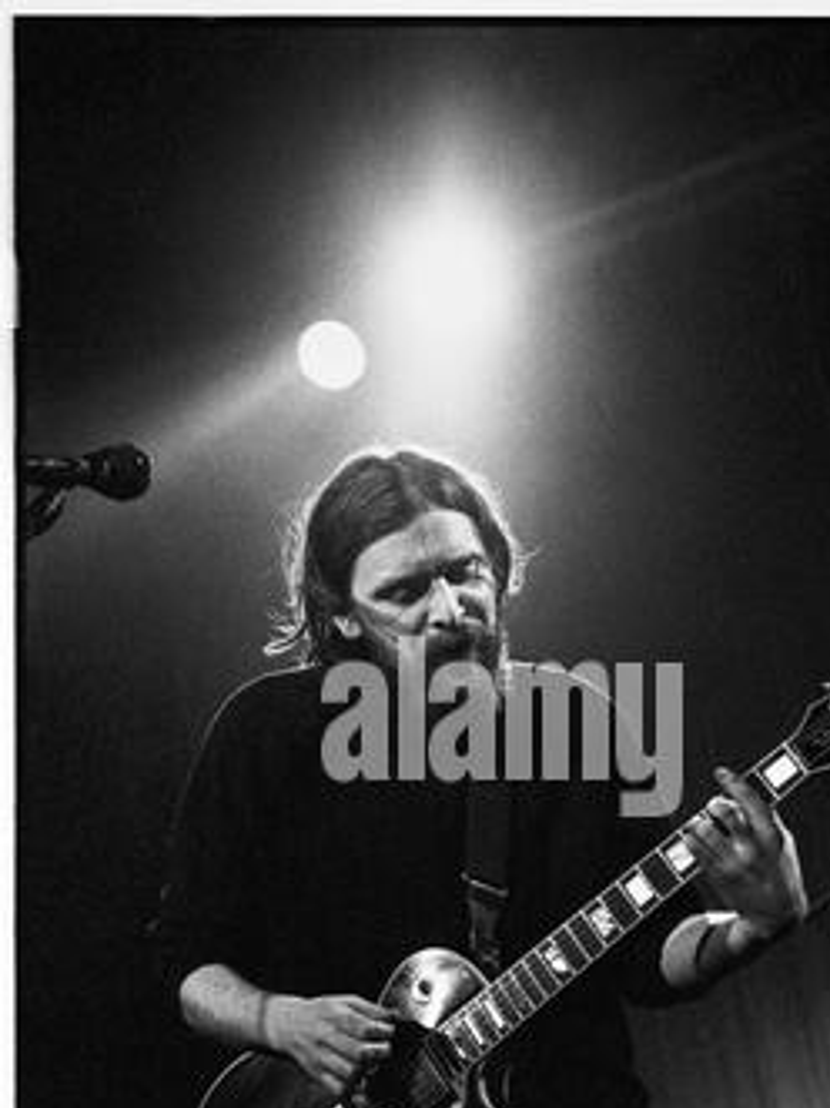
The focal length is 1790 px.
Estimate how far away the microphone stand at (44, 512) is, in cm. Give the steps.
Opposite edges: (33, 488), (33, 541)
True span parallel to the image plane ≈ 8.1 cm
Span in the image = 541 − 488 = 53 px
Depth = focal length × true span / span in the image = 1790 × 8.1 / 53 = 273.6 cm
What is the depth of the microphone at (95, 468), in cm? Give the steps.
Opposite edges: (24, 487), (151, 468)
True span parallel to the image plane ≈ 18.0 cm
Span in the image = √((151 − 24)² + (487 − 468)²) = 128 px
Depth = focal length × true span / span in the image = 1790 × 18.0 / 128 = 251.7 cm
